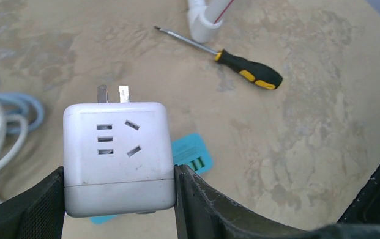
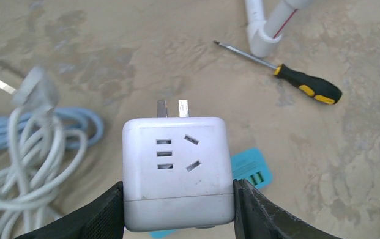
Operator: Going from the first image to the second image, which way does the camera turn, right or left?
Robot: left
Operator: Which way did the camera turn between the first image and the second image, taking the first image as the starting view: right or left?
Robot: left
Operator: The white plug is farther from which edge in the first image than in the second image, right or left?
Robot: right
